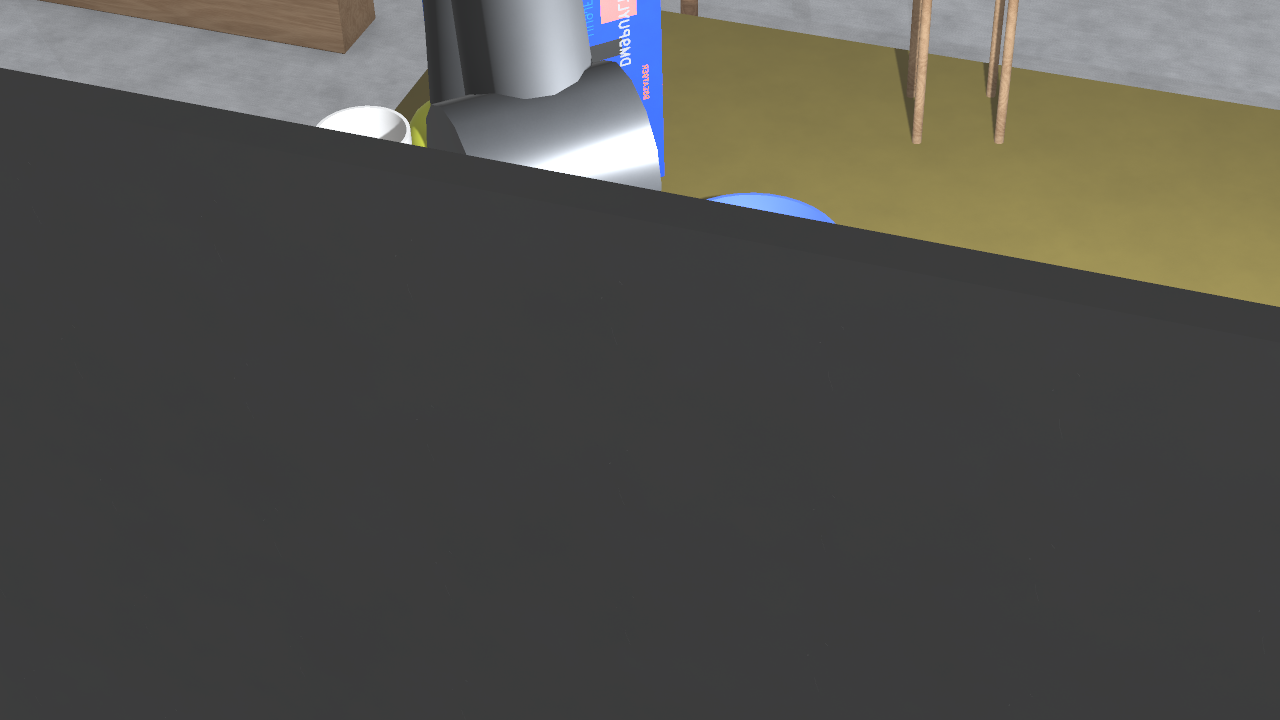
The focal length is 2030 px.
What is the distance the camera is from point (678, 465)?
84.6cm

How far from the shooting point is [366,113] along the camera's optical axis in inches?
66.89

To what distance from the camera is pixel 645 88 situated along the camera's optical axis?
168.7cm

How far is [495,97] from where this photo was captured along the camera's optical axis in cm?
100.1

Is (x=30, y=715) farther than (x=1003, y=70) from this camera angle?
No

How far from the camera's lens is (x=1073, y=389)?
75.0 cm

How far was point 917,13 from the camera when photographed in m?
1.78

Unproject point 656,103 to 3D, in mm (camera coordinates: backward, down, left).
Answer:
(-1701, -215, -14)

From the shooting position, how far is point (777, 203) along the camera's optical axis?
65.42 inches

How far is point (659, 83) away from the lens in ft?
5.54

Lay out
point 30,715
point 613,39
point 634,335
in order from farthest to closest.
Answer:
point 613,39, point 30,715, point 634,335

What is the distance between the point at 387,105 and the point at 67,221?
2304 millimetres

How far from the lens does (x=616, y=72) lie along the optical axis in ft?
3.33

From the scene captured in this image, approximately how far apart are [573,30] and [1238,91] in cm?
232.6

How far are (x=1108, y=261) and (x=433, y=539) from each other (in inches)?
34.35

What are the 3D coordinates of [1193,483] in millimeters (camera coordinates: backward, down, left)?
(-758, 46, -206)

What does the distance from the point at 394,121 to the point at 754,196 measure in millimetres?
307

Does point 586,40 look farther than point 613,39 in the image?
No

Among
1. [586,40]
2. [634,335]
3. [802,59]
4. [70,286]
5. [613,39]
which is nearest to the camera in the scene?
[634,335]

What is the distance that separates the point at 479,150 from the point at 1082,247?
0.81 m

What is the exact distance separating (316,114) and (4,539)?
2.15 meters

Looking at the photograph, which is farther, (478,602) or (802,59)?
(802,59)

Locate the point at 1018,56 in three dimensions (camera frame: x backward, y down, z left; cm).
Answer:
(-321.6, -48.0, -59.9)
